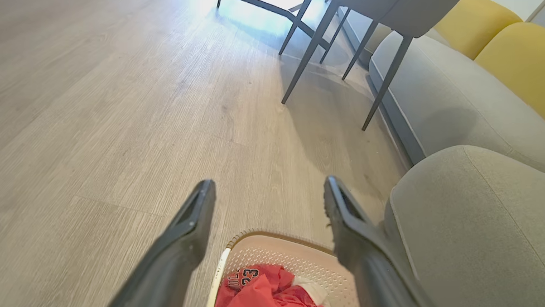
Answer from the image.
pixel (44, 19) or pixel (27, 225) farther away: pixel (44, 19)
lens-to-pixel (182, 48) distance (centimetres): 113
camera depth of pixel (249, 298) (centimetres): 47
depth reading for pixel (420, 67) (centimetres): 122
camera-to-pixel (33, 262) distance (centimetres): 46
